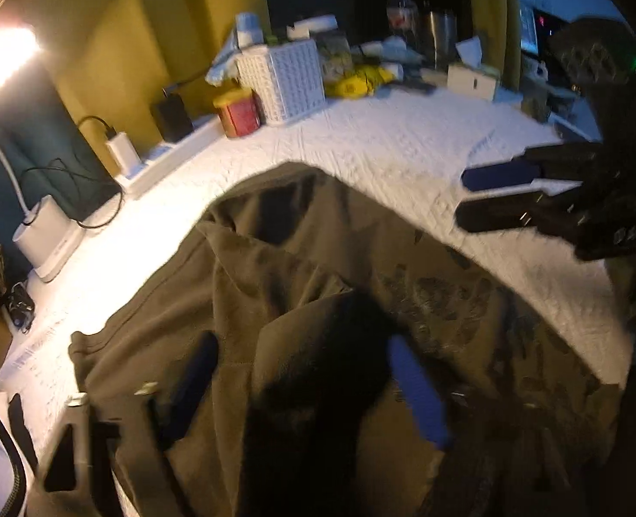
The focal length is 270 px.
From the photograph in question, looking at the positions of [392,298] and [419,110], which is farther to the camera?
[419,110]

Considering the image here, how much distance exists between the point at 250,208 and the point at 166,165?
21.7 cm

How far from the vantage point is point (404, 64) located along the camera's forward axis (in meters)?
0.386

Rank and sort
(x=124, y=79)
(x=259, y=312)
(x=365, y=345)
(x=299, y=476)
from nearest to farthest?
(x=299, y=476)
(x=365, y=345)
(x=259, y=312)
(x=124, y=79)

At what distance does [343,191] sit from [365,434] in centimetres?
15.7

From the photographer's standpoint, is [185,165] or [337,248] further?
[185,165]

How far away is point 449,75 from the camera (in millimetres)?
346

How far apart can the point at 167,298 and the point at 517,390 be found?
8.88 inches

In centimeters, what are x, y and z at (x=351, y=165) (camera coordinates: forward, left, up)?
(25.4, -3.4, 9.3)

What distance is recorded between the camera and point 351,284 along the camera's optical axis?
148 mm

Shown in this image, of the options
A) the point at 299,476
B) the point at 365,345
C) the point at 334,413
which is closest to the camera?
the point at 299,476

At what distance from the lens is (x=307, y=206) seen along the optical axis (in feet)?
0.612

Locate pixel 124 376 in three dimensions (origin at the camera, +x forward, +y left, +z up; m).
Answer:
(0.122, 0.121, -0.073)

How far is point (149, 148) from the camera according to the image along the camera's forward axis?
0.317m

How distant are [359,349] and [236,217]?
122 mm

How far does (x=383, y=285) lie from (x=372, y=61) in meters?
0.406

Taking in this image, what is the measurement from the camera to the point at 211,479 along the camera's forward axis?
3.47 inches

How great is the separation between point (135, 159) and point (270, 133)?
0.620 ft

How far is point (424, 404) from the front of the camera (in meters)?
0.073

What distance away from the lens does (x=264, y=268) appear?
148mm

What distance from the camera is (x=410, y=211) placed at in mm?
206

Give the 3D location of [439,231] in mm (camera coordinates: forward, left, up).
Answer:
(190, -95, 21)

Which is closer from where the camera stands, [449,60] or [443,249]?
[443,249]
